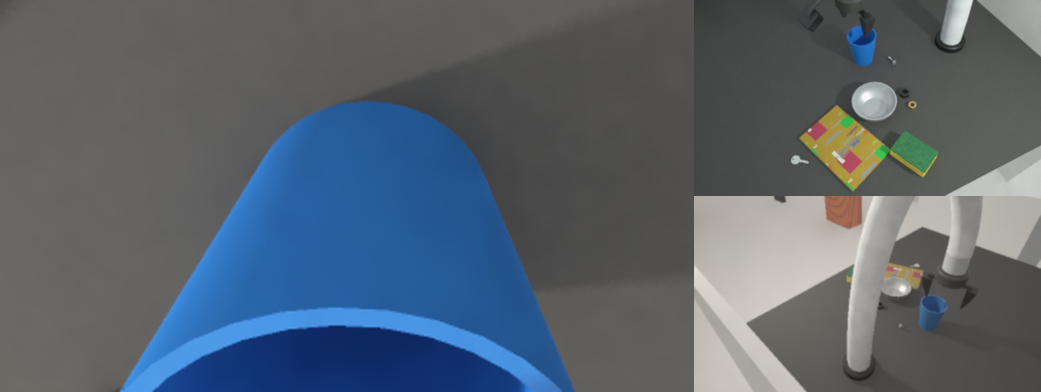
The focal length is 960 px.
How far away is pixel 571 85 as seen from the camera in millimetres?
212

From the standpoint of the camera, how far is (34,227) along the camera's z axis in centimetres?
23.9

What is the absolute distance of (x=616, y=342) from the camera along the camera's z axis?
0.808ft

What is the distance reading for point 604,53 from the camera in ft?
0.682

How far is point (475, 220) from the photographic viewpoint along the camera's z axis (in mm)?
172
